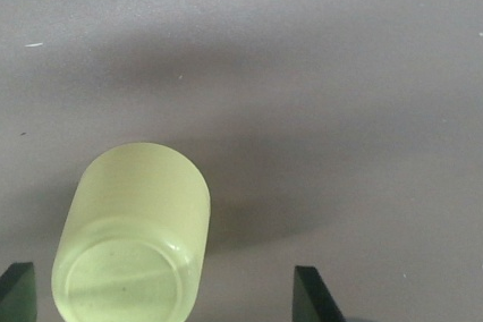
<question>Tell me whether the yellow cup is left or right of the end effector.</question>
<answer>left</answer>
